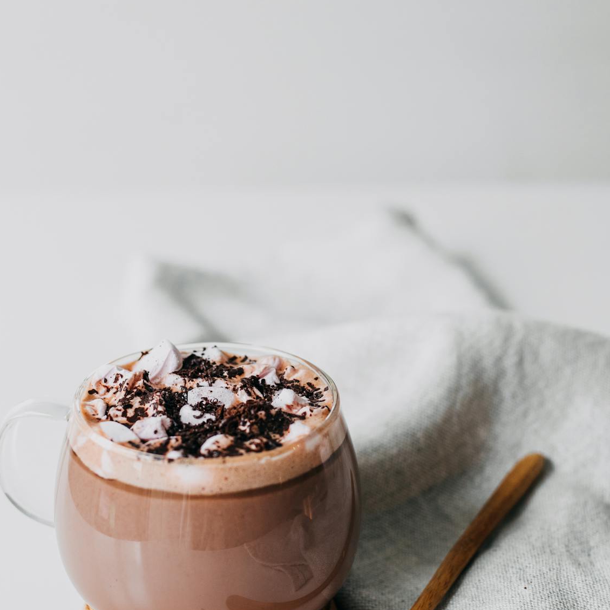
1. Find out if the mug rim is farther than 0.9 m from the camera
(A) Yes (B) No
B
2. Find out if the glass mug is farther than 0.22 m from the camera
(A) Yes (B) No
A
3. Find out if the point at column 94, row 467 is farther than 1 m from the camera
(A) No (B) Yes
A
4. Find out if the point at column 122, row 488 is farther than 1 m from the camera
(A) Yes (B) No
B
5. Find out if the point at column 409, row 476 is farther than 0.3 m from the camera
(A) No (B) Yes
B
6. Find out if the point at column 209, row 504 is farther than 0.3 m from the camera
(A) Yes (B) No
A
